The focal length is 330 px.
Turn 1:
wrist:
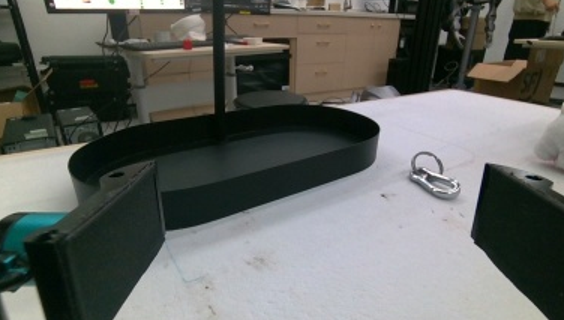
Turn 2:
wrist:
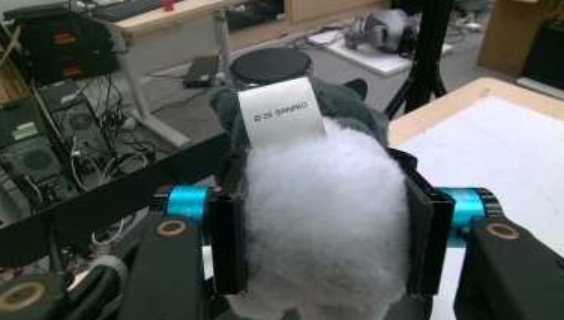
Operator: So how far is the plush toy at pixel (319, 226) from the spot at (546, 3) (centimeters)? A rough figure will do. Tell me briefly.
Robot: Straight line: 236 centimetres.
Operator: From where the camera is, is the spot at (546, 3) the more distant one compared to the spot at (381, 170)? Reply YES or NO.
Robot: YES
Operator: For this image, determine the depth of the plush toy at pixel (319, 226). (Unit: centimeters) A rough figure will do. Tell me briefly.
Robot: About 8 centimetres.
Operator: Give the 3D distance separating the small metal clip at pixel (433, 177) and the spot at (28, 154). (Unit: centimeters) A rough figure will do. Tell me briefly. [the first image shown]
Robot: Close to 42 centimetres.
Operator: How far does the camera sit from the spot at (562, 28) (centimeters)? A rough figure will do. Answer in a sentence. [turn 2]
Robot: I'd say 172 centimetres.
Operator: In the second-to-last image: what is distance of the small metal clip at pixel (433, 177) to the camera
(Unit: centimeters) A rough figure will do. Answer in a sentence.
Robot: The small metal clip at pixel (433, 177) sits about 29 centimetres away.
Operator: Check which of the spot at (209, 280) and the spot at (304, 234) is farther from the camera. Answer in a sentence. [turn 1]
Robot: The spot at (304, 234) is the more distant one.
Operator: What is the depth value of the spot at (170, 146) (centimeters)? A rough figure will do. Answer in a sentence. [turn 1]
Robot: I'd say 34 centimetres.
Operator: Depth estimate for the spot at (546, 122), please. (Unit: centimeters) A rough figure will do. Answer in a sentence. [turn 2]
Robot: It's about 52 centimetres away.
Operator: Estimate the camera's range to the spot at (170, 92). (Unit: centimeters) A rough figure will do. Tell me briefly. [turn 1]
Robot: Estimated at 178 centimetres.
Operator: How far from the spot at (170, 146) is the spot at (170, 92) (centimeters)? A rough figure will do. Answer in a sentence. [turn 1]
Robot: That's roughly 156 centimetres.
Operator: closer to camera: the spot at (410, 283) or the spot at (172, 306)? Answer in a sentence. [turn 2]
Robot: The spot at (172, 306) is the nearer one.
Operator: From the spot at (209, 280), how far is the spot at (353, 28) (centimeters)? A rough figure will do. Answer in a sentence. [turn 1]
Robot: I get 322 centimetres.
